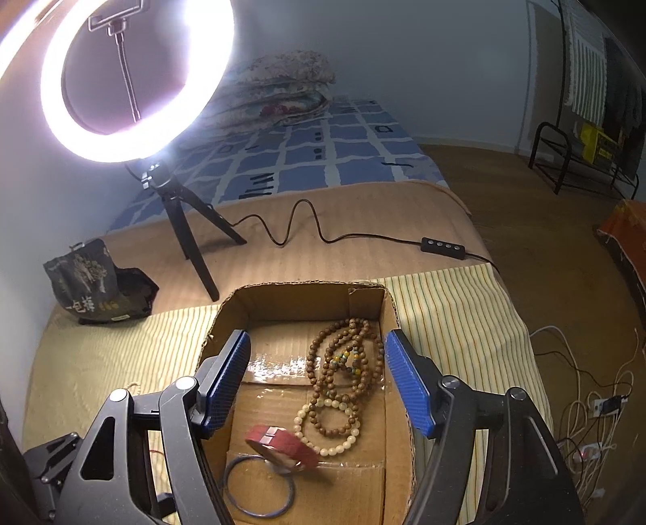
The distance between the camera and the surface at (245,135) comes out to 870 millimeters.
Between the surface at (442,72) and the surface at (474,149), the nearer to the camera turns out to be the surface at (442,72).
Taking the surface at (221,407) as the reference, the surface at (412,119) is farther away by 1173 millimeters.
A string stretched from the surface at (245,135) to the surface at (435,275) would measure 905 millimeters.
